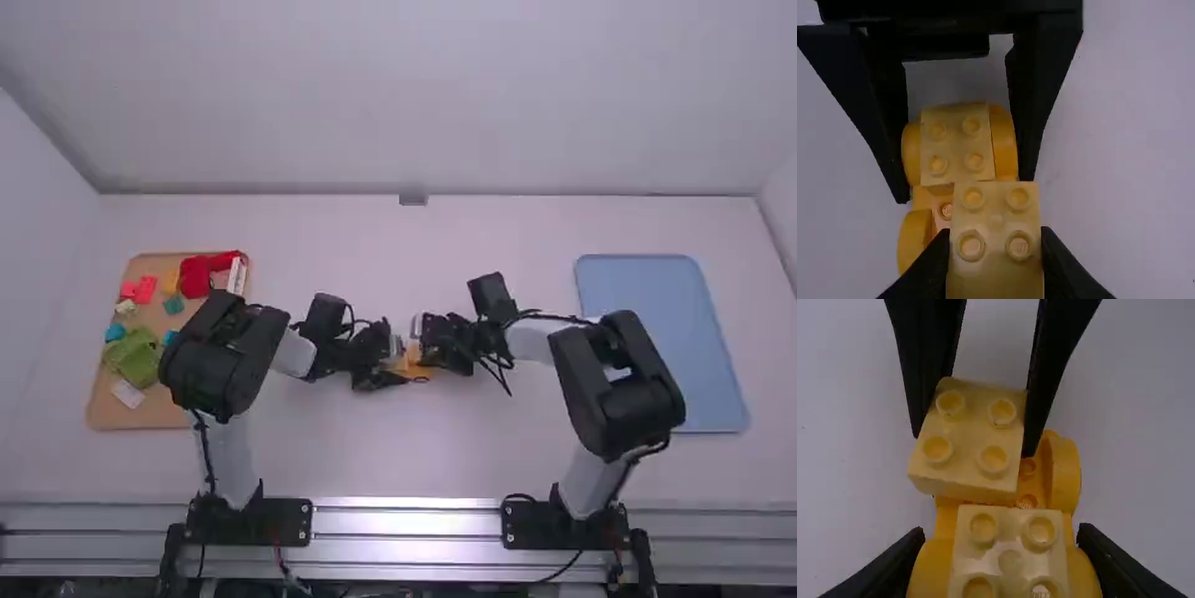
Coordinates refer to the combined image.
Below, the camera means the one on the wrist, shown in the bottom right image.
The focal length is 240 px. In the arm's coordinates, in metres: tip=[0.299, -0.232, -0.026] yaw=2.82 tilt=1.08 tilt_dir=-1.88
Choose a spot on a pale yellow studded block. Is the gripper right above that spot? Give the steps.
Pale yellow studded block: at (1009, 563)
Spot straight below the gripper: (1002, 539)
Error right in the picture ≈ 0.003 m
Error up in the picture ≈ -0.014 m
Picture right, in the arm's axes = (cos(yaw), sin(yaw)) = (cos(2.82), sin(2.82)) = (-0.949, 0.316)
Picture up, in the arm's axes = (-sin(yaw), cos(yaw)) = (-0.316, -0.949)
Move = error right * picture right + error up * picture up = 0.003 * (-0.949, 0.316) + (-0.014) * (-0.316, -0.949) = (0.002, 0.014) m
New position = tip + move = (0.299, -0.232) + (0.002, 0.014) = (0.301, -0.218) m
Length of the move = sqrt(0.002^2 + 0.014^2) = 0.014 m
Lined up (within 0.02 m)? 0.014 < 0.02, so yes
